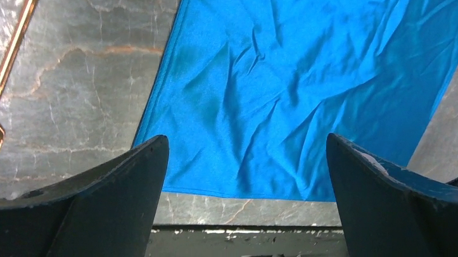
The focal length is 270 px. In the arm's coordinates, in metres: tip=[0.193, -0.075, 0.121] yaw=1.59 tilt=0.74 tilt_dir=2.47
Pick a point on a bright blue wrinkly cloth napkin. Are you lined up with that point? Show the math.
Bright blue wrinkly cloth napkin: at (318, 42)
Where the gripper would land if lowered vertically: (182, 91)
Gap right in the picture ≈ 0.158 m
Gap up in the picture ≈ 0.034 m
Picture right, in the arm's axes = (cos(yaw), sin(yaw)) = (cos(1.59), sin(1.59)) = (-0.019, 1.000)
Picture up, in the arm's axes = (-sin(yaw), cos(yaw)) = (-1.000, -0.019)
Move = gap right × picture right + gap up × picture up = 0.158 × (-0.019, 1.000) + 0.034 × (-1.000, -0.019) = (-0.037, 0.157) m
Goal = tip + move = (0.193, -0.075) + (-0.037, 0.157) = (0.156, 0.082) m
Length of the move = √((-0.037)² + 0.157²) = 0.161 m
Lined up (within 0.02 m)? 0.161 ≥ 0.02, so no
